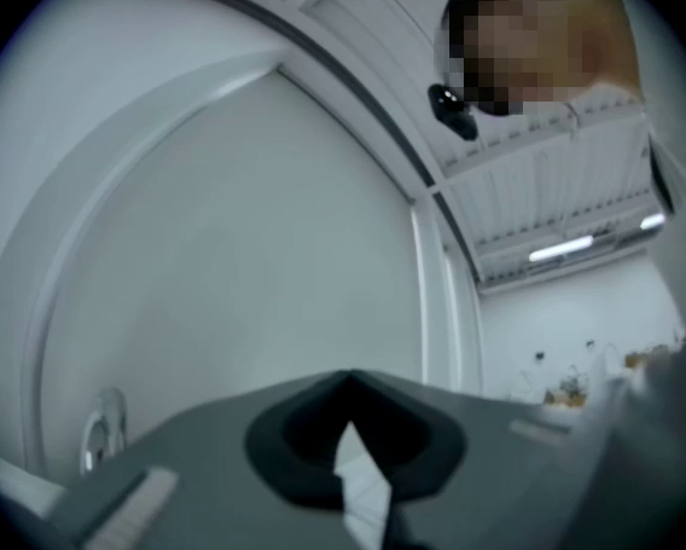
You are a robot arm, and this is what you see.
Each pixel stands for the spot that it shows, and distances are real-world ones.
(1) How far are the spot at pixel 372,142 and the spot at pixel 203,343 from each other?
Solution: roughly 1496mm
(2) Depth comparison between the spot at pixel 180,301 and the spot at pixel 333,271: which is farther?
Solution: the spot at pixel 333,271
(3) What's the distance between the spot at pixel 446,190 and the spot at pixel 366,194?
Solution: roughly 1107mm
(4) Quick one: depth of the spot at pixel 366,194?
Solution: roughly 987mm
(5) How far away from the viewer does the spot at pixel 372,142 sit?
Solution: roughly 1168mm
